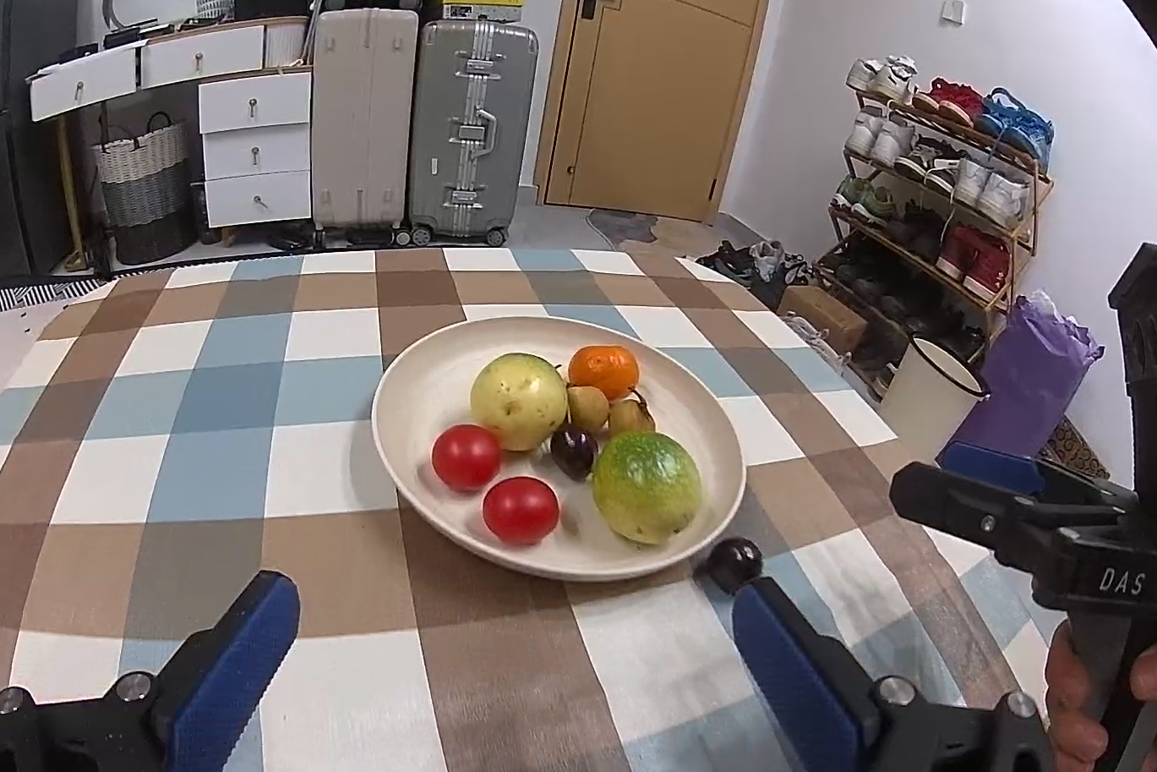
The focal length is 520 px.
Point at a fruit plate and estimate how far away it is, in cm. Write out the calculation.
Position in the image: (422, 390)
Opposite edges: (372, 411), (744, 485)
Apparent span = √((744 − 372)² + (485 − 411)²) = 379 px
True span ≈ 19.2 cm
Distance from the camera = focal length × true span / apparent span = 520 × 19.2 / 379 = 26.3 cm
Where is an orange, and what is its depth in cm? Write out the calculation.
Position in the image: (605, 367)
Opposite edges: (573, 356), (638, 382)
Apparent span = √((638 − 573)² + (382 − 356)²) = 70 px
True span ≈ 4.1 cm
Distance from the camera = focal length × true span / apparent span = 520 × 4.1 / 70 = 30.5 cm
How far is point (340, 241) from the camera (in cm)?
151.2
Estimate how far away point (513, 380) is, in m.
0.24
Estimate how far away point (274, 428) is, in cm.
26.8
